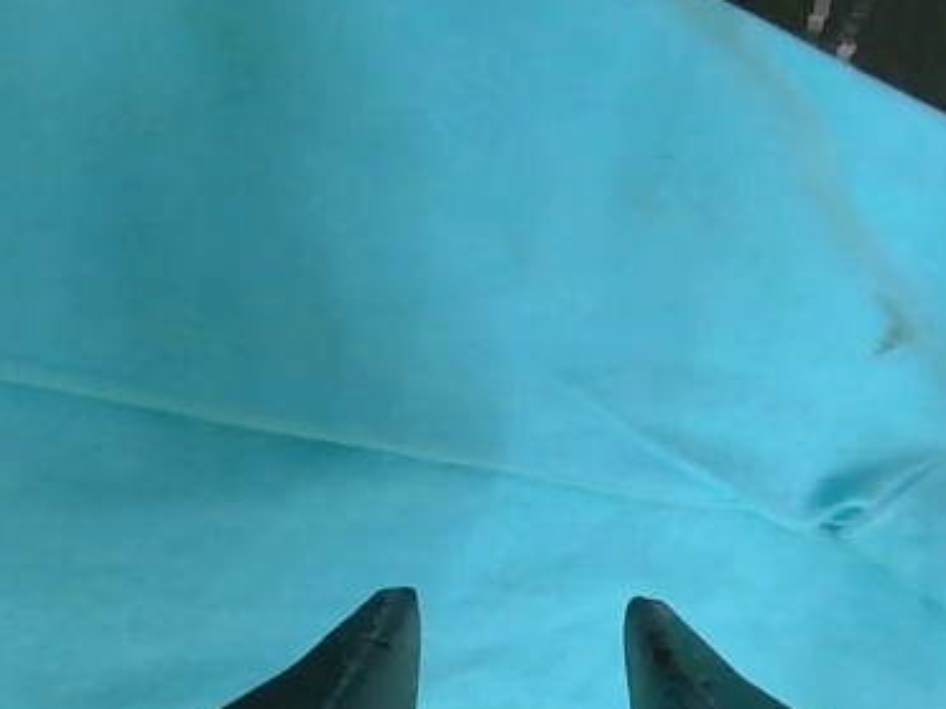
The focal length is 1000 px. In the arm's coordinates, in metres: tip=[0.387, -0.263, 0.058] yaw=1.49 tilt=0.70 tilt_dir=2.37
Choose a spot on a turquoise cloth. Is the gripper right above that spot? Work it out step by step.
Turquoise cloth: pixel (228, 253)
Spot straight below the gripper: (417, 527)
Gap right in the image ≈ -0.030 m
Gap up in the image ≈ 0.051 m
Image right, in the arm's axes = (cos(yaw), sin(yaw)) = (cos(1.49), sin(1.49)) = (0.081, 0.997)
Image up, in the arm's axes = (-sin(yaw), cos(yaw)) = (-0.997, 0.081)
Move = gap right * image right + gap up * image up = -0.030 * (0.081, 0.997) + 0.051 * (-0.997, 0.081) = (-0.053, -0.026) m
Goal = tip + move = (0.387, -0.263) + (-0.053, -0.026) = (0.334, -0.289) m
Distance to move = sqrt((-0.053)^2 + (-0.026)^2) = 0.059 m
Lined up (within 0.02 m)? 0.059 >= 0.02, so no
